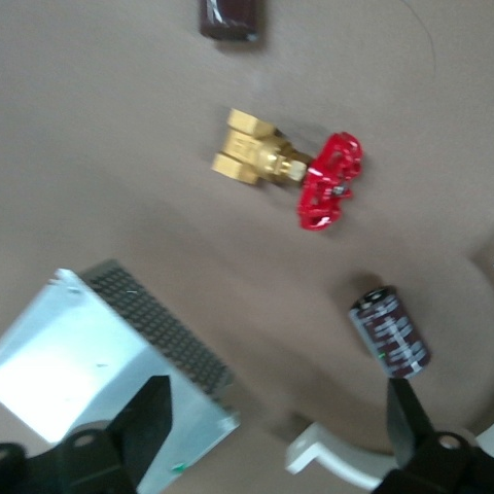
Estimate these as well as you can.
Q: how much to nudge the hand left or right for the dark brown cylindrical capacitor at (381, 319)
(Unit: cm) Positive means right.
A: 5.3
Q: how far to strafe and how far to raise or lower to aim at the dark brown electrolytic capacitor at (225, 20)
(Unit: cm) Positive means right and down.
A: (-2.7, -17.0)
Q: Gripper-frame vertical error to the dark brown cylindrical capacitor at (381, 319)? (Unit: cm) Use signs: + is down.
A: -2.0
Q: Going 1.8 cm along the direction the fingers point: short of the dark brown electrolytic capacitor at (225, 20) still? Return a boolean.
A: True
